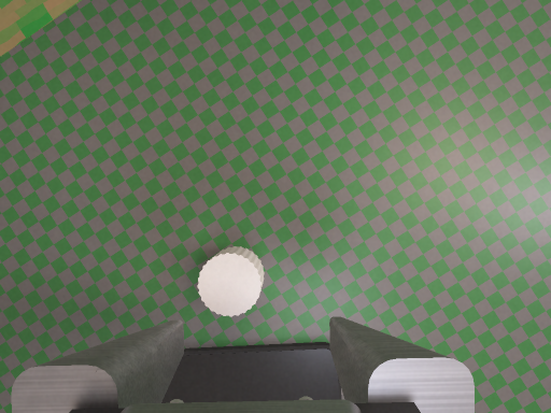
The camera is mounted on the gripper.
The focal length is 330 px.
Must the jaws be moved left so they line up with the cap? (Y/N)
Y
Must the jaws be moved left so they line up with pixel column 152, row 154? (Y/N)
Y
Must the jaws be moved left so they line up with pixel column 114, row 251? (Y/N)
Y
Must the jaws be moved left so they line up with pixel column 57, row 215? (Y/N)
Y
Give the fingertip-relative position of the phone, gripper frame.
It's 0.2 inches left, 2.3 inches down and 2.8 inches forward.
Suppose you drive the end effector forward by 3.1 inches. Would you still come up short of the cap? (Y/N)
N
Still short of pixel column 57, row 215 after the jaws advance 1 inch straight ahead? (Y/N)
Y
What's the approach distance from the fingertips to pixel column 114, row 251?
3.3 inches ahead.
